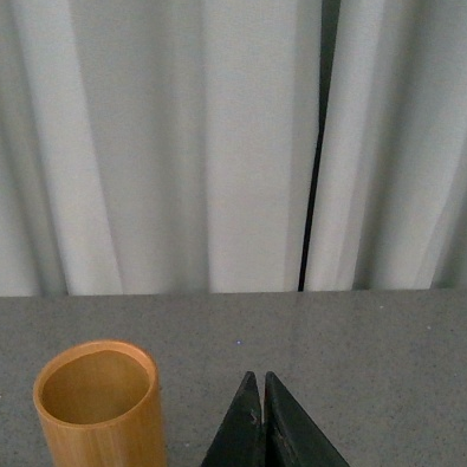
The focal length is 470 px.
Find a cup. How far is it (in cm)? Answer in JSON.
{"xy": [96, 396], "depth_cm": 35.1}
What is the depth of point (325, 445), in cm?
7.8
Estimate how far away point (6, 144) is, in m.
0.54
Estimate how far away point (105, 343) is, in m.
0.33
